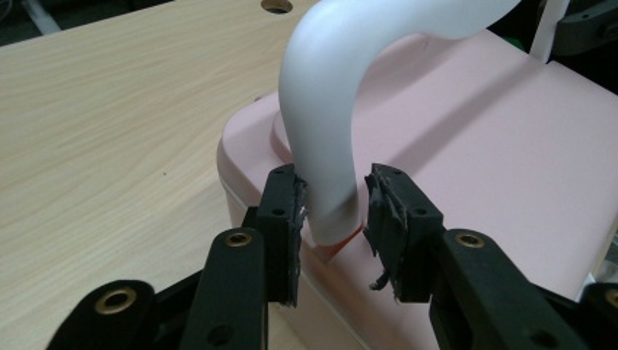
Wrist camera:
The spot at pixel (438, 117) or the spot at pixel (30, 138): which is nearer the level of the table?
The spot at pixel (30, 138).
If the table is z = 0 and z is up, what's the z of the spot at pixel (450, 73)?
0.144 metres.
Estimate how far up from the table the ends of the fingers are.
0.164 metres.
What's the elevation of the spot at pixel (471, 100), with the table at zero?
0.144 metres.
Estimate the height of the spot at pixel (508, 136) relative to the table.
0.142 metres.
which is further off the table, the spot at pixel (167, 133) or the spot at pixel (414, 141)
The spot at pixel (414, 141).
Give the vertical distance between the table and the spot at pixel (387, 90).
0.140 metres.
